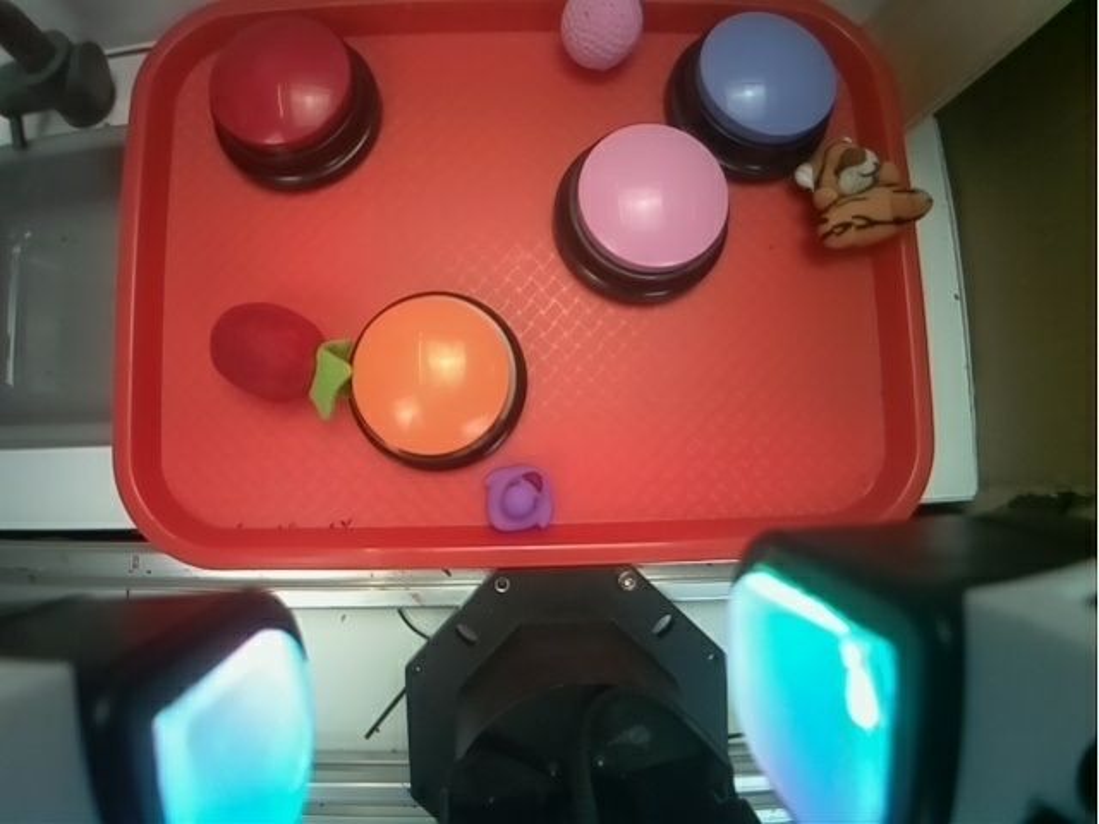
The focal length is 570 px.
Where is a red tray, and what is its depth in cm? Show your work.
Position in the image: (893, 498)
Edge pixels: (119, 284), (919, 284)
Apparent size = 919 - 119 = 800 px
Real size ~ 40.8 cm
Distance from the camera = focal length * real size / apparent size = 570 * 40.8 / 800 = 29.1 cm
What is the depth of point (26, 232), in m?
0.29
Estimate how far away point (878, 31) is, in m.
0.30
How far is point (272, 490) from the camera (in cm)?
28.4
